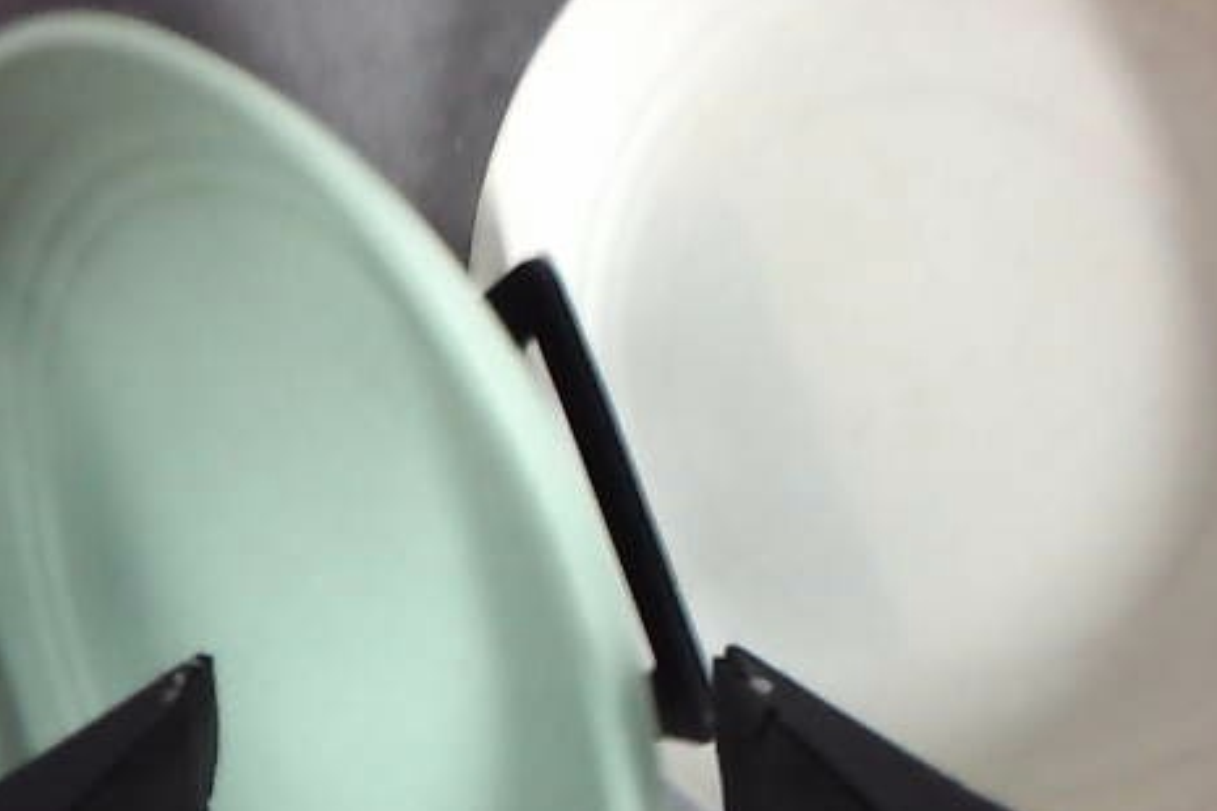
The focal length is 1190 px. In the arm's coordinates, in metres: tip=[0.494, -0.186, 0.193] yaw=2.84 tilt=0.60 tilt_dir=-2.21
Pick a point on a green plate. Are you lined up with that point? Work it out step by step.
Green plate: at (205, 409)
Going straight down, the gripper lands at: (396, 694)
Error right in the image ≈ -0.029 m
Error up in the image ≈ 0.046 m
Image right, in the arm's axes = (cos(yaw), sin(yaw)) = (cos(2.84), sin(2.84)) = (-0.955, 0.297)
Image up, in the arm's axes = (-sin(yaw), cos(yaw)) = (-0.297, -0.955)
Move = error right · image right + error up · image up = -0.029 · (-0.955, 0.297) + 0.046 · (-0.297, -0.955) = (0.014, -0.053) m
Target = tip + move = (0.494, -0.186) + (0.014, -0.053) = (0.508, -0.239) m
Distance to move = √(0.014² + (-0.053)²) = 0.055 m
Lined up (within 0.02 m)? 0.055 ≥ 0.02, so no
